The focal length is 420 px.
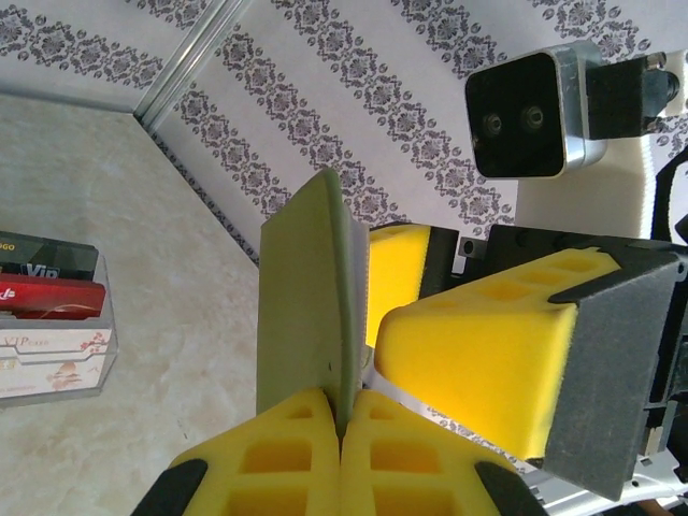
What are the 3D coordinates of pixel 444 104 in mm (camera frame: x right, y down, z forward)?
(168, -245, 658)

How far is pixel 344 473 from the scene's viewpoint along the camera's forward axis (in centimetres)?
6.1

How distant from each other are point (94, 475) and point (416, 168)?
58.1cm

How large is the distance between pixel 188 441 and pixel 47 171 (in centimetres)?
36.9

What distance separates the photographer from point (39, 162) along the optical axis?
1.683ft

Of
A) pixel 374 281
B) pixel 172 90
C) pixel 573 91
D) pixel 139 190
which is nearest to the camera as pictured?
pixel 573 91

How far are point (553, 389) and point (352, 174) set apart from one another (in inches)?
26.24

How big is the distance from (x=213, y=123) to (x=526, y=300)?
794 mm

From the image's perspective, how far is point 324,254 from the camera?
8.9 centimetres

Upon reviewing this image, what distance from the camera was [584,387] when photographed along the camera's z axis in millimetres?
88

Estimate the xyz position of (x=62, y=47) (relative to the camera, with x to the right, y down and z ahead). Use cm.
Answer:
(-38.4, -30.0, 58.7)

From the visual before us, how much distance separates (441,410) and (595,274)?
1.86 inches

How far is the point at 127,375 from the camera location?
419 millimetres

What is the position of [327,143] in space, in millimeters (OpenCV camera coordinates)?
(-16, -203, 729)

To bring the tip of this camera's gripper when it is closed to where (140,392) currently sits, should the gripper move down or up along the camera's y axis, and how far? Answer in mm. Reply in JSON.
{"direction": "down", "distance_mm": 96}

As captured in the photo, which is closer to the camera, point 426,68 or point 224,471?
point 224,471

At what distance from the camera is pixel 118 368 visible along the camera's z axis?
41.7 centimetres

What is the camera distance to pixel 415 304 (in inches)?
3.85

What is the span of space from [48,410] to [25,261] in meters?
0.125

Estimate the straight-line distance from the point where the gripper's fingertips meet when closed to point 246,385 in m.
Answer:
0.468

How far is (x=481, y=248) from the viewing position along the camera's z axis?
0.604 feet

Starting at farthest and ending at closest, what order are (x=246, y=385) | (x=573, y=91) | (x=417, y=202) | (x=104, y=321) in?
(x=417, y=202) → (x=246, y=385) → (x=104, y=321) → (x=573, y=91)

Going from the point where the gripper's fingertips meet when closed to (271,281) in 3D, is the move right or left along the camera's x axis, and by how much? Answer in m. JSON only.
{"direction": "left", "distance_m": 0.020}

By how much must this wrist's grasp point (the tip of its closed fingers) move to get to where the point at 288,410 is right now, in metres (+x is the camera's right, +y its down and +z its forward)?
(-0.010, -0.005, -0.012)

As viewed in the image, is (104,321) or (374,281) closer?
(374,281)

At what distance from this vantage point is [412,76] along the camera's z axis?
0.664 meters

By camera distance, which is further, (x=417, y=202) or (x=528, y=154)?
(x=417, y=202)
